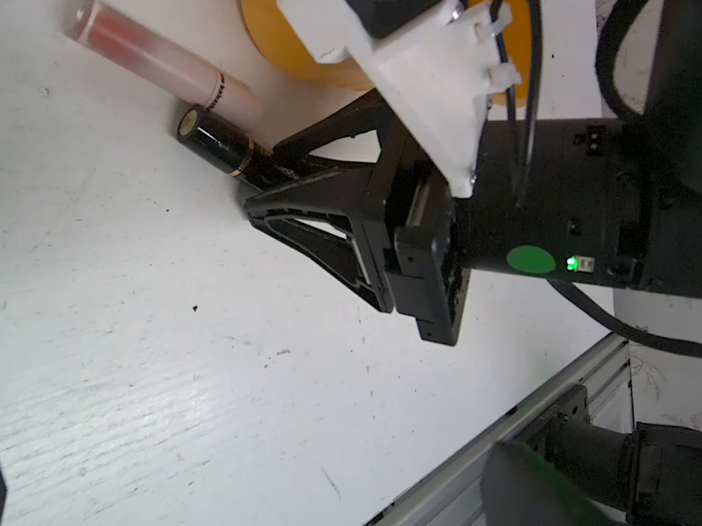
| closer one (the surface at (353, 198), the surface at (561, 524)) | The surface at (561, 524) |
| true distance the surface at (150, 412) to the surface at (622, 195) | 19.8 centimetres |
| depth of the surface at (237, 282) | 24.2 centimetres |
